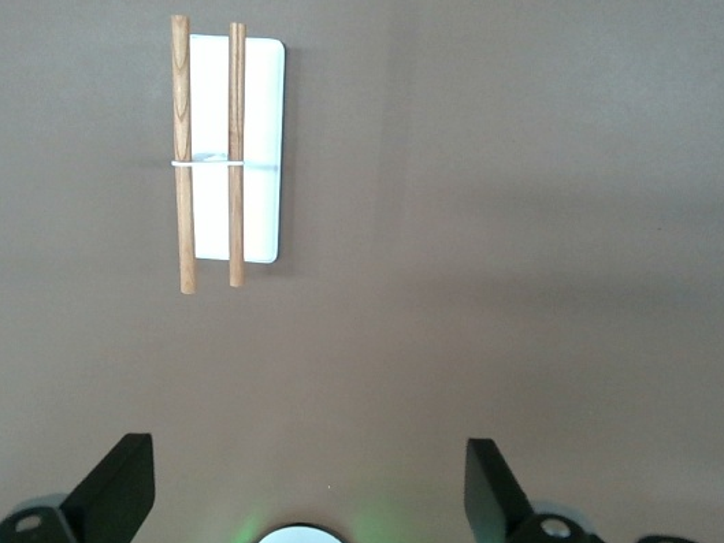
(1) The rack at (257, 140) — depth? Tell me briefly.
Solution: Around 0.571 m.
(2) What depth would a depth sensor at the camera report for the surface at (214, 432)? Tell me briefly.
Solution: I'd say 0.677 m.
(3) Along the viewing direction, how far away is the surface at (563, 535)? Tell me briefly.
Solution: About 0.103 m.
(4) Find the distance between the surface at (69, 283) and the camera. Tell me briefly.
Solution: The depth is 0.625 m.
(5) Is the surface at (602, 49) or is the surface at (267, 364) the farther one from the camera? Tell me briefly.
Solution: Probably the surface at (267, 364).
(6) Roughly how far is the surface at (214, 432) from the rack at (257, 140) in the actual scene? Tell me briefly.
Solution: Straight line: 0.375 m.
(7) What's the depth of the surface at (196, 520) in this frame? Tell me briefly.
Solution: About 0.715 m.
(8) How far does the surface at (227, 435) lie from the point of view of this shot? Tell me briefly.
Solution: Around 0.678 m.
